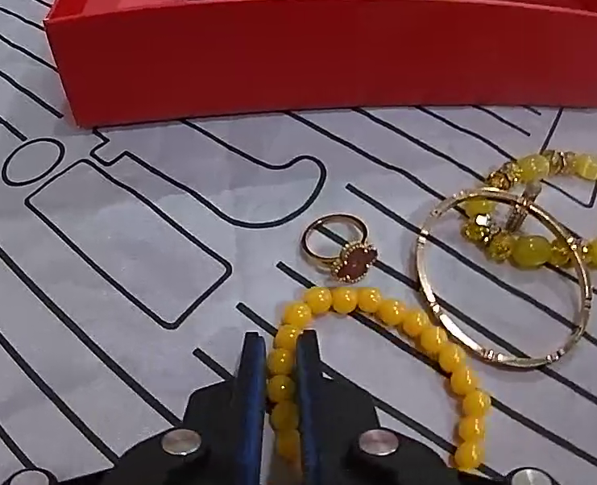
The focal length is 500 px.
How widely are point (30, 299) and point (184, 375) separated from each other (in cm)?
5.5

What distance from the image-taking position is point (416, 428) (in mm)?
121

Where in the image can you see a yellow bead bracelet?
[384, 330]

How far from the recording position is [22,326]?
0.424ft

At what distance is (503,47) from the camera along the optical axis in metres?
0.168

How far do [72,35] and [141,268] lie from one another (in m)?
0.080

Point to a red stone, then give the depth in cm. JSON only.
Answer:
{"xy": [337, 246], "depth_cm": 15.3}

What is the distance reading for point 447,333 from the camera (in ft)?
0.451

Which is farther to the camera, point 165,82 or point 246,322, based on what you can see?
point 165,82

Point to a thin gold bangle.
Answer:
(505,282)

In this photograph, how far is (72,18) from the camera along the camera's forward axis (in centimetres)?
13.5

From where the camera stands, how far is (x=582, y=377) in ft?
0.426

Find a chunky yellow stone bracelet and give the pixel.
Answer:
(561,217)

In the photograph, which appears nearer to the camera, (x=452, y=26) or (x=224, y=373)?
(x=224, y=373)

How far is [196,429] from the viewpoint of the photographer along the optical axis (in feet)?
0.269

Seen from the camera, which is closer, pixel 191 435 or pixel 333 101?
pixel 191 435

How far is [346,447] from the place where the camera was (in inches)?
3.02

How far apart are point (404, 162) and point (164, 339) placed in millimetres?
103

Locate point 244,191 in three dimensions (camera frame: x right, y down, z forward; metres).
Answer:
(-0.018, -0.017, 0.163)

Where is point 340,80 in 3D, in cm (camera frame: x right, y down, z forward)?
(1.6, -5.9, 17.5)

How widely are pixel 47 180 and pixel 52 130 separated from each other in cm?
2.8

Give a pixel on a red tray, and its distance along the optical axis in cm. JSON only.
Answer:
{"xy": [344, 72], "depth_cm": 17.1}
